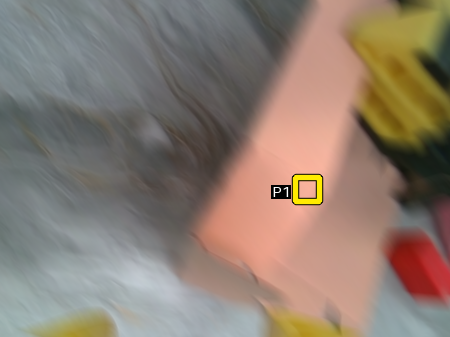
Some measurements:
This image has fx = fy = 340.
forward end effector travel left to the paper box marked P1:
6.0 cm
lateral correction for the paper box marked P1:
right by 5.0 cm
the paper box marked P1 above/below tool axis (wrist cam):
up by 1.8 cm
